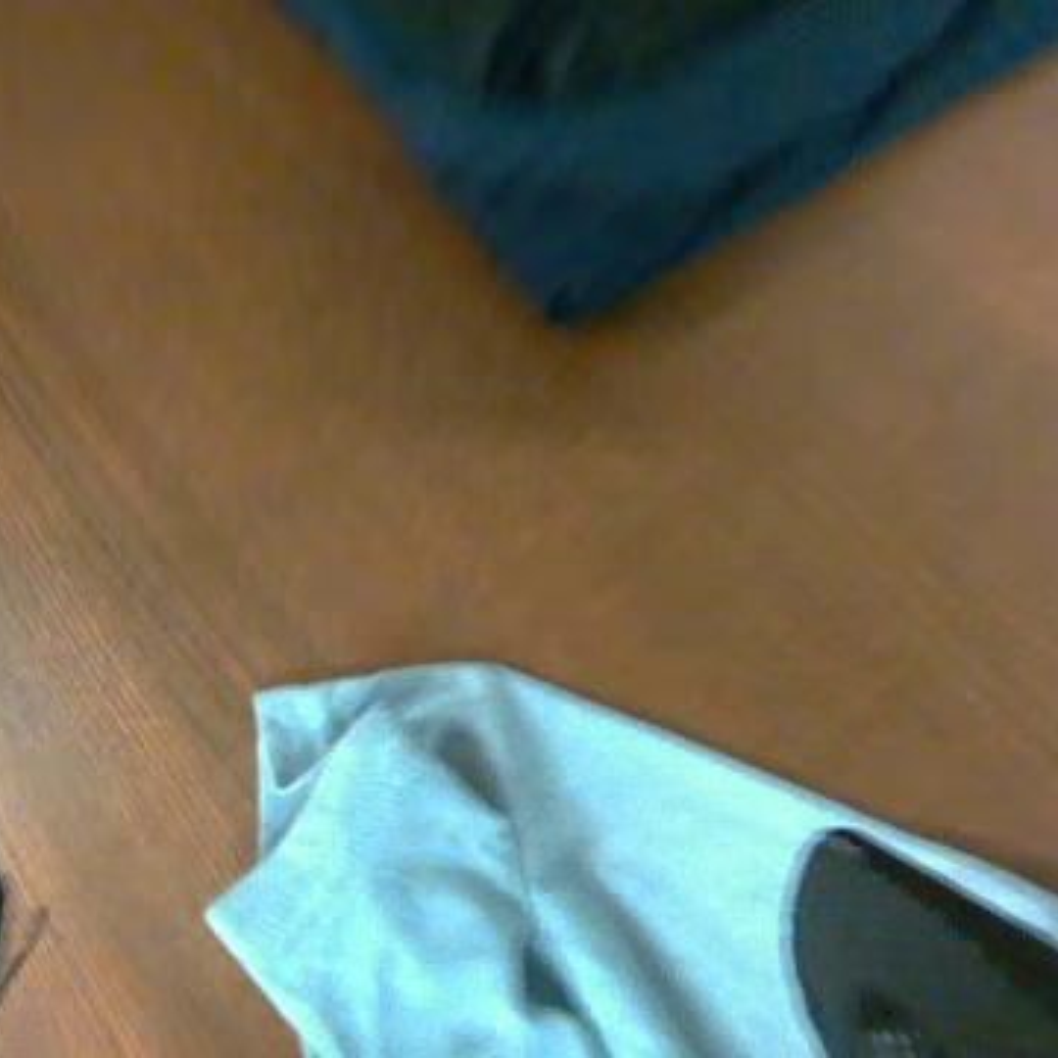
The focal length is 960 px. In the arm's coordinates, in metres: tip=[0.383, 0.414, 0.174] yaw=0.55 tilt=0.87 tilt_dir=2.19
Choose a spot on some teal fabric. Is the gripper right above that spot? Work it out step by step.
Teal fabric: at (515, 891)
Spot straight below the gripper: (451, 934)
Error right in the image: about 0.018 m
Error up in the image: about 0.010 m
Image right, in the arm's axes = (cos(yaw), sin(yaw)) = (cos(0.55), sin(0.55)) = (0.853, 0.523)
Image up, in the arm's axes = (-sin(yaw), cos(yaw)) = (-0.523, 0.853)
Move = error right * image right + error up * image up = 0.018 * (0.853, 0.523) + 0.010 * (-0.523, 0.853) = (0.010, 0.018) m
Goal = tip + move = (0.383, 0.414) + (0.010, 0.018) = (0.393, 0.432) m
Length of the move = sqrt(0.010^2 + 0.018^2) = 0.021 m
Lined up (within 0.02 m)? 0.021 >= 0.02, so no
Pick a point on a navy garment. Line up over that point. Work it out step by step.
Navy garment: at (601, 180)
Spot straight below the gripper: (451, 934)
Error right in the image: about 0.055 m
Error up in the image: about 0.226 m
Image right, in the arm's axes = (cos(yaw), sin(yaw)) = (cos(0.55), sin(0.55)) = (0.853, 0.523)
Image up, in the arm's axes = (-sin(yaw), cos(yaw)) = (-0.523, 0.853)
Move = error right * image right + error up * image up = 0.055 * (0.853, 0.523) + 0.226 * (-0.523, 0.853) = (-0.071, 0.222) m
Goal = tip + move = (0.383, 0.414) + (-0.071, 0.222) = (0.312, 0.636) m
Length of the move = sqrt((-0.071)^2 + 0.222^2) = 0.233 m
Lined up to begin with (within 0.02 m)? 0.233 >= 0.02, so no
